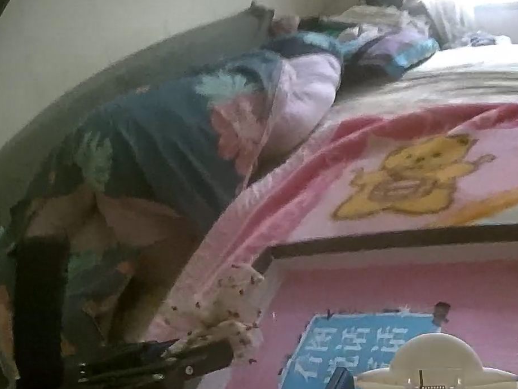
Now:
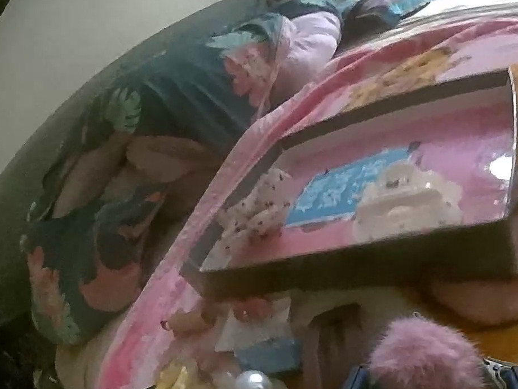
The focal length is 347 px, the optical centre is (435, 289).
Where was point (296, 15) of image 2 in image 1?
[296, 55]
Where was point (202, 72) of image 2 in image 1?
[184, 125]
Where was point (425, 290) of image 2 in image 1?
out of view
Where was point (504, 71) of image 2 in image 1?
out of view
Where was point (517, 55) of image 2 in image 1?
out of view
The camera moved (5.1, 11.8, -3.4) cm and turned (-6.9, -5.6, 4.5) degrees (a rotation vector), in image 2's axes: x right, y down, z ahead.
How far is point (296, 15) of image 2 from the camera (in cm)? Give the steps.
Same point in image 1: (296, 55)
Lens distortion: too large to triangulate
Depth ≈ 77.2 cm
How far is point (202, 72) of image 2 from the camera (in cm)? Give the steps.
Same point in image 1: (184, 125)
Lens distortion: too large to triangulate
Depth ≈ 41.0 cm
